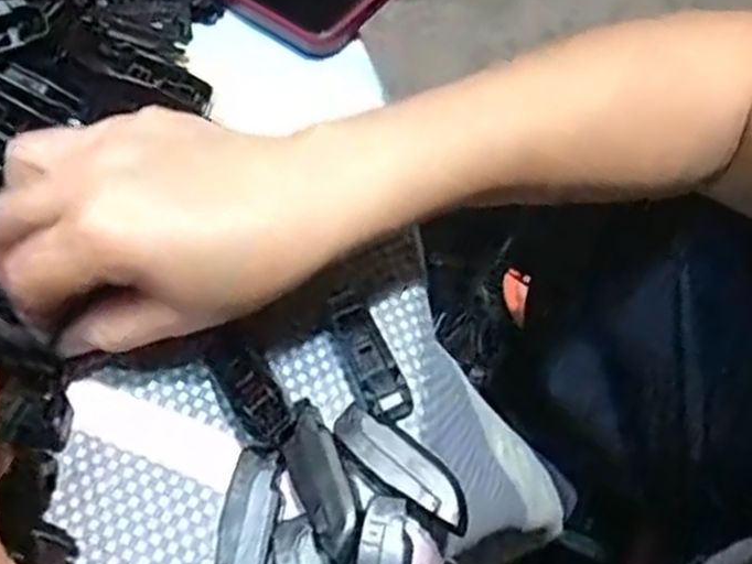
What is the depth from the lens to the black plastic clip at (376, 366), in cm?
30.7
